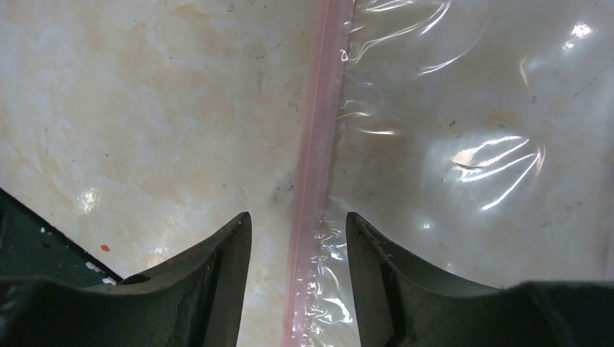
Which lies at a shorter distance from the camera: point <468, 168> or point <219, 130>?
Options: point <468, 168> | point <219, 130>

point <468, 168>

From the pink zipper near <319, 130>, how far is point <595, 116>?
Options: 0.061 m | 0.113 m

0.113 m

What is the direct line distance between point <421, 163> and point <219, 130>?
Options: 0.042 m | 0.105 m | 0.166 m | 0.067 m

0.105 m

